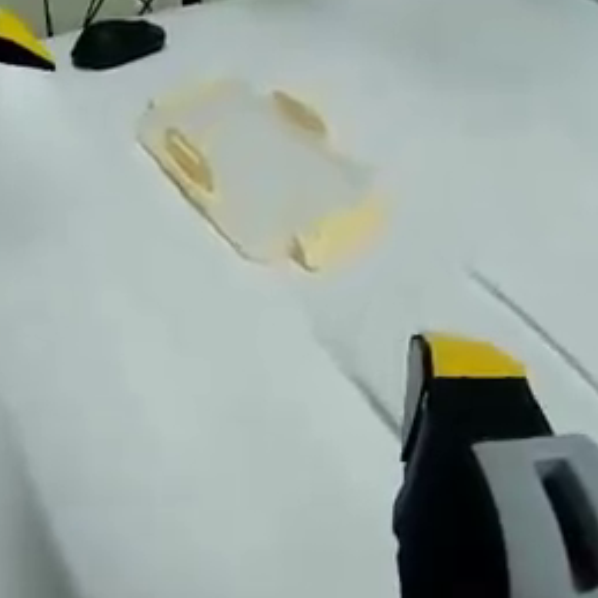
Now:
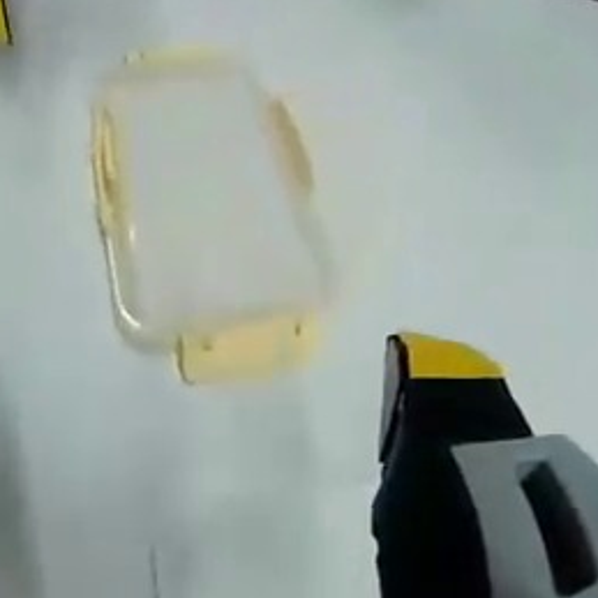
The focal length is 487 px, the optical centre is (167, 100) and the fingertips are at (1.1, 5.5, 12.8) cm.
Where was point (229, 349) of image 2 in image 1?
[330, 236]
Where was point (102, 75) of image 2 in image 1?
[136, 120]
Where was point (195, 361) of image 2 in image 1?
[314, 252]
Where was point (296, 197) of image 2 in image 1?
[317, 141]
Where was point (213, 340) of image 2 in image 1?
[319, 233]
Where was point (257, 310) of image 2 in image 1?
[328, 212]
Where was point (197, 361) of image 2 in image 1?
[316, 252]
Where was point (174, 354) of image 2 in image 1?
[290, 257]
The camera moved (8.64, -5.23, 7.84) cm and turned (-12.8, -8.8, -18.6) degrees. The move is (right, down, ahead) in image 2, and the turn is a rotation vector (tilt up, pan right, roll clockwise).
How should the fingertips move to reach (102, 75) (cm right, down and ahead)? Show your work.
Match in image 1: (136, 120)
Lens distortion: small
Without the rotation = (136, 120) rotated by (12.8, 8.8, 18.6) degrees = (223, 13)
Disparity in x = 223 - 102 = 121 px
Pixels from centre = 223 - 167 = 56 px
Depth = (focal length × move right - pixels from centre × move ahead) / disparity = (487 × 8.64 - 56 × 7.84) / 121 = (4207.68 - 439.04) / 121 = 3768.64 / 121 = 31.1 cm
Right of the camera = (x - centre x) × depth / focal length = (102 - 167) × 31.1 / 487 = -4.2 cm
Down from the camera = (y - centre y) × depth / focal length = (75 - 100) × 31.1 / 487 = -1.6 cm
Offset = (right, down, depth) - fingertips = (-4.2, -1.6, 31.1) - (1.1, 5.5, 12.8) = (-5.3, -7.1, 18.3) cm
If I closed now, would that point be between the fingertips? no
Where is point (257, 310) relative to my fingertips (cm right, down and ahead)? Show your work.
Match in image 1: (328, 212)
Lens distortion: significant, but it mostly cancels in the depth
Without the rotation = (328, 212) rotated by (12.8, 8.8, 18.6) degrees = (378, 164)
Disparity in y = 164 - 310 = -146 px
Pixels from centre = 164 - 100 = 64 px
Depth = (focal length × move down - pixels from centre × move ahead) / disparity = (487 × (-5.23) - 64 × 7.84) / (-146) = (-2547.01 - 501.76) / (-146) = -3048.77 / (-146) = 20.9 cm
Right of the camera ≈ 4.2 cm
Down from the camera ≈ 9.8 cm
Offset = (right, down, depth) - fingertips = (4.2, 9.8, 20.9) - (1.1, 5.5, 12.8) = (3.1, 4.3, 8.1) cm
If I closed now, would that point be between the fingertips? no
